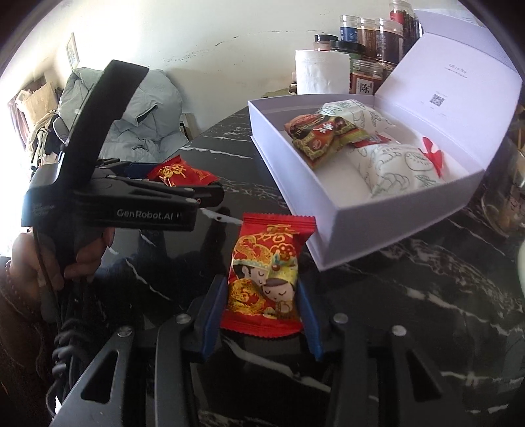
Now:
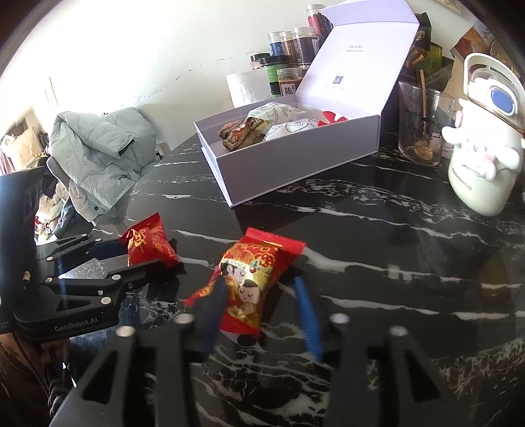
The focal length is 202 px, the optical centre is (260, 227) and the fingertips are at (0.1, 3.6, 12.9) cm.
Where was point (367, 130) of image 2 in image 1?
[472, 186]
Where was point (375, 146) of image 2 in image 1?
[468, 199]
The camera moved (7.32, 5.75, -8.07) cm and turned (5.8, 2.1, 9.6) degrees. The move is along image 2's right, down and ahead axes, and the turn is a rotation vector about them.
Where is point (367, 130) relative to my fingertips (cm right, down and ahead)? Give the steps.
In image 1: (472, 186)
Lens distortion: too large to triangulate
Depth by eye: about 21.4 cm
Right of the camera: about 14.0 cm
Down from the camera: about -12.5 cm
Offset = (right, down, depth) - fingertips = (14.0, -12.5, 21.4) - (0.1, 3.6, 12.9) = (13.9, -16.1, 8.5) cm
Is that point where the fingertips would close? no
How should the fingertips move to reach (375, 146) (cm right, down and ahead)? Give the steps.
In image 1: (468, 199)
Lens distortion: too large to triangulate
Depth by eye: about 23.5 cm
Right of the camera: about 16.3 cm
Down from the camera: about -11.4 cm
Offset = (right, down, depth) - fingertips = (16.3, -11.4, 23.5) - (0.1, 3.6, 12.9) = (16.2, -15.0, 10.6) cm
Is that point where the fingertips would close? no
